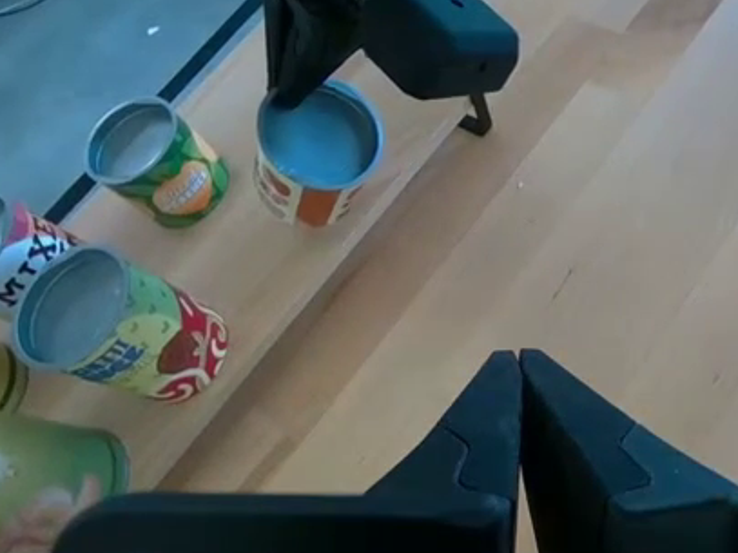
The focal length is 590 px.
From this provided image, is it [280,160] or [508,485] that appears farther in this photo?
[280,160]

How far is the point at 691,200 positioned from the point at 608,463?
341 millimetres

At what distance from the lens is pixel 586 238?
0.360 m

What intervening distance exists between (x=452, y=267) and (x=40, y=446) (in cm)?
24.4

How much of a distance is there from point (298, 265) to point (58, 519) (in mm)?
180

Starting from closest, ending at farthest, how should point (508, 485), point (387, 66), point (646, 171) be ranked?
point (508, 485), point (387, 66), point (646, 171)

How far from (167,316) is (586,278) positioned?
0.789 feet

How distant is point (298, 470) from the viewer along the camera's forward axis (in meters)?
0.370

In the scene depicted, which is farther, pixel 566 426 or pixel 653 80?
pixel 653 80

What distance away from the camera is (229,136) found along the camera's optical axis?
44.1 cm

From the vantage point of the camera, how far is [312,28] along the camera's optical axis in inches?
10.52

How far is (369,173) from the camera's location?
0.310 m

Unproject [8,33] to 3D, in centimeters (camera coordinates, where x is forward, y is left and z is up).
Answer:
(242.9, 134.9, 92.2)

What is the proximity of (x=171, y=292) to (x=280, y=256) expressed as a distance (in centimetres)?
7.3

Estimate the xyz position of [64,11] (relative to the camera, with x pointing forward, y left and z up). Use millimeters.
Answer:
(2372, 1127, 994)

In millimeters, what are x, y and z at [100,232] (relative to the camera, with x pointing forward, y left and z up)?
(446, 187, 31)

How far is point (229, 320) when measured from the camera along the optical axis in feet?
1.243

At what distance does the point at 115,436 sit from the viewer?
370 mm

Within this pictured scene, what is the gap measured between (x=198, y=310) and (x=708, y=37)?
1.274 feet

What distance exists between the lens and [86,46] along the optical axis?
87.83 inches

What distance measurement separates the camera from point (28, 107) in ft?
7.199

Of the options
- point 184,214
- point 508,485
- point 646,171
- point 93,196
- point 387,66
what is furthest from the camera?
point 93,196

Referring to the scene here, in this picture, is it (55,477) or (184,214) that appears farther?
(184,214)
